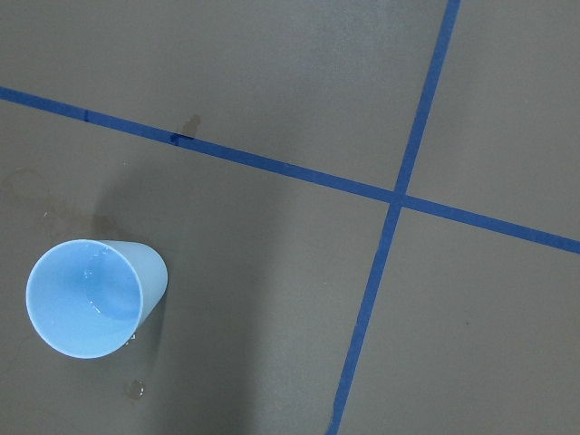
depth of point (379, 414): 34.8 cm
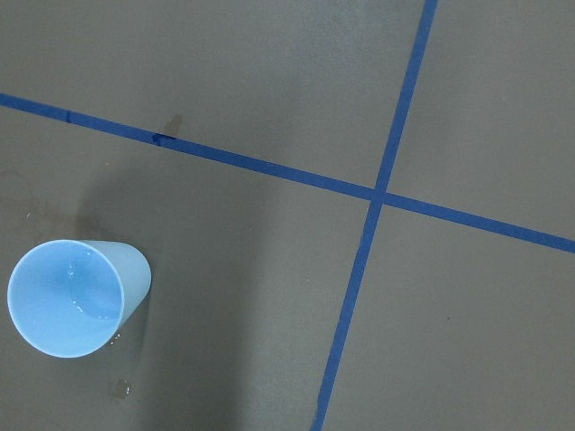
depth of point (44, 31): 34.2 cm
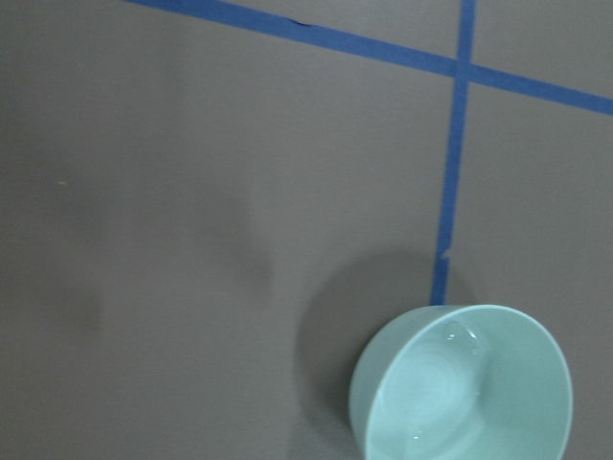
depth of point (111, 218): 20.3 cm
